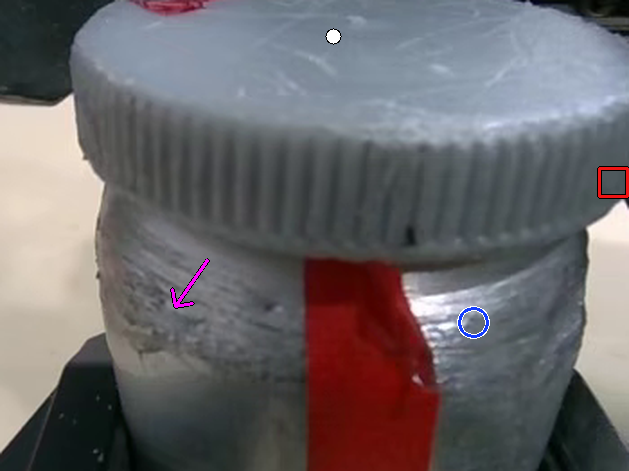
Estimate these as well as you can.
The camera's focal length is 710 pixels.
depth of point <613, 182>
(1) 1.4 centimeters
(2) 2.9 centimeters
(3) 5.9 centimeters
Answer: (3) 5.9 centimeters
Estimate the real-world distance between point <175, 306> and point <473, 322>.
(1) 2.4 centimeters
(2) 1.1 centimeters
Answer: (1) 2.4 centimeters
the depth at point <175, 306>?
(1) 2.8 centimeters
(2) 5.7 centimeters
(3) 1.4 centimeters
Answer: (2) 5.7 centimeters
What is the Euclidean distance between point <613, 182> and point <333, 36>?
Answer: 2.7 centimeters
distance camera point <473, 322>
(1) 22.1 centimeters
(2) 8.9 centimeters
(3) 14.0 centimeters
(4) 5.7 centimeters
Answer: (4) 5.7 centimeters
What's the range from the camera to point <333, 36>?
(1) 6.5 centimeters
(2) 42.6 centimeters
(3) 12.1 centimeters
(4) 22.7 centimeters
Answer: (1) 6.5 centimeters
